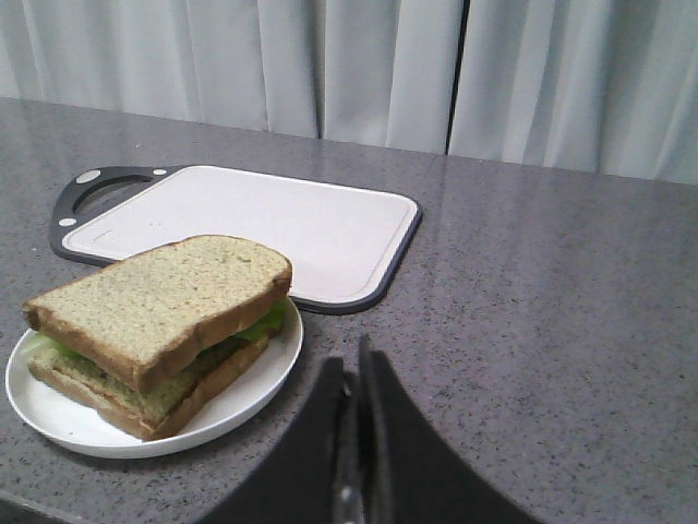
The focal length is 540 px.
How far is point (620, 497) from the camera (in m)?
0.289
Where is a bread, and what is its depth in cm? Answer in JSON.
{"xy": [142, 317], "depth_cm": 30.6}
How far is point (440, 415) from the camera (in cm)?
33.5
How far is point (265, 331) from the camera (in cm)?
37.0
